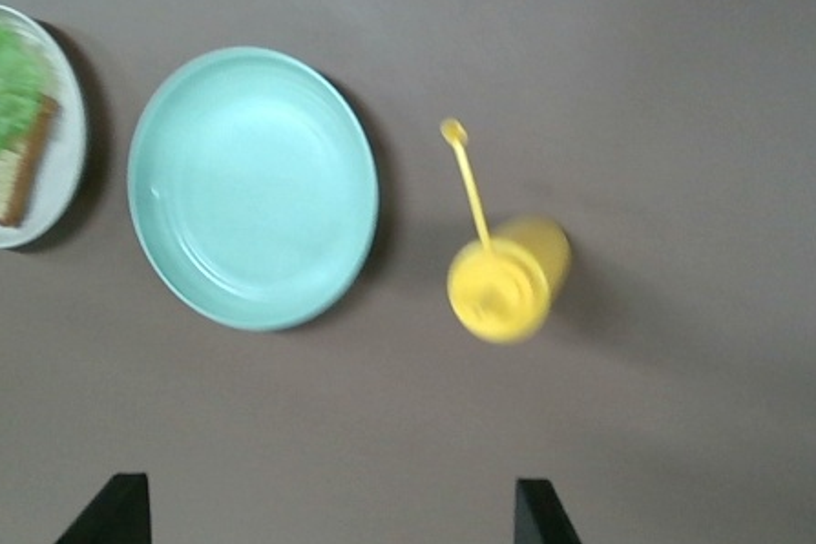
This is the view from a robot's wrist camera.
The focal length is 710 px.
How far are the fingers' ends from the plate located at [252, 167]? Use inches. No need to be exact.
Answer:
15in
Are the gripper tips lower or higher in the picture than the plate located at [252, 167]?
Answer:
lower
